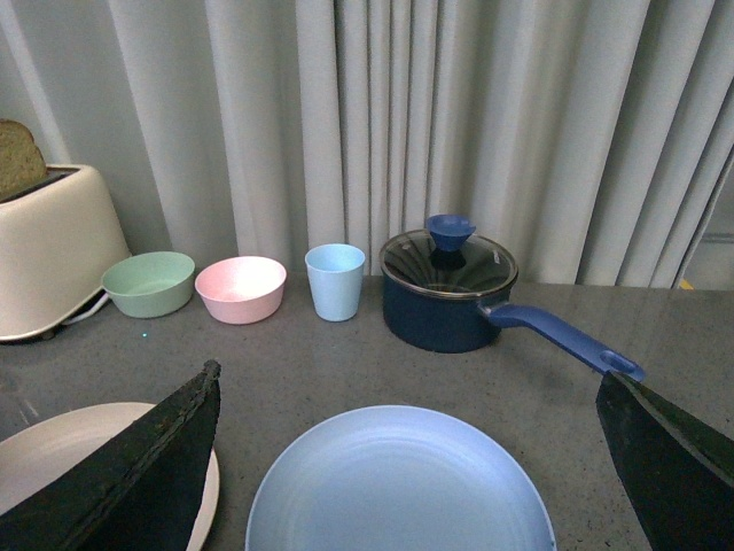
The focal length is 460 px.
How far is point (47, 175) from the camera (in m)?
0.58
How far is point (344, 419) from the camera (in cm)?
41.1
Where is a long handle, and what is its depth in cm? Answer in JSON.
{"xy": [502, 315], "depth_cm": 47.4}
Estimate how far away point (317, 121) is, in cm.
57.0
